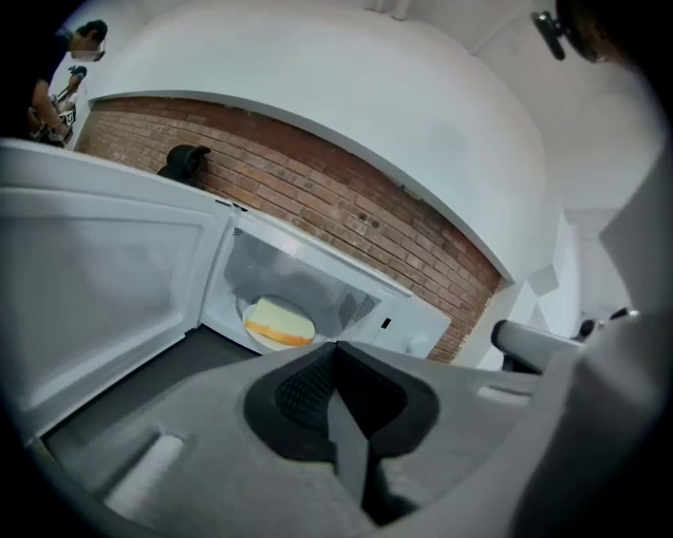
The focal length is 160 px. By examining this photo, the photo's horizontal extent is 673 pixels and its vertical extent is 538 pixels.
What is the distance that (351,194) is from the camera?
694mm

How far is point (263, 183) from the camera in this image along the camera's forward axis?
65.1cm

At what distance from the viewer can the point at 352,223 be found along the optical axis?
2.364 ft

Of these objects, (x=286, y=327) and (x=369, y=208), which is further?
(x=369, y=208)

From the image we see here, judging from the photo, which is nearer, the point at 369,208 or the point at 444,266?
the point at 369,208

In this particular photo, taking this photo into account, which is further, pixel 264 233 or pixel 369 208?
pixel 369 208

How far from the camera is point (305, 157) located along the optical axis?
2.108ft

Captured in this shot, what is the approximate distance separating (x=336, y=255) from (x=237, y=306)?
255 millimetres

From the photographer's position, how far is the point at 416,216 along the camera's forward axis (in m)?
0.74

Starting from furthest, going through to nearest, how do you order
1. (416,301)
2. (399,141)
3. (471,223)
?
(471,223)
(399,141)
(416,301)

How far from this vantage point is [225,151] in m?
0.59

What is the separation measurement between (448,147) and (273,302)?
0.96 metres

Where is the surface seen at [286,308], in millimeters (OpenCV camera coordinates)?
(-114, 92, 353)

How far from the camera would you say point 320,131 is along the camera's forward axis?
54.7 centimetres

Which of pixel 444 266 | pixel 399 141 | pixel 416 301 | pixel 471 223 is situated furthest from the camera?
pixel 444 266

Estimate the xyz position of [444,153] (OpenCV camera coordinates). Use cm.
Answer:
(49.7, -53.3, 55.1)

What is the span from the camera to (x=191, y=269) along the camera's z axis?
0.605ft

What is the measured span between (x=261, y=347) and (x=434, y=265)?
88.1 centimetres

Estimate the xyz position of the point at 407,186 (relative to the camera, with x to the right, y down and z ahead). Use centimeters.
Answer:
(32.7, -38.3, 65.0)

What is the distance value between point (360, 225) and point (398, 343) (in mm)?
571

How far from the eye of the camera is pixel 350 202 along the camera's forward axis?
700 millimetres

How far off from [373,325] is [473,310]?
3.587 feet

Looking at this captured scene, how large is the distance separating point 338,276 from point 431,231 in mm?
739
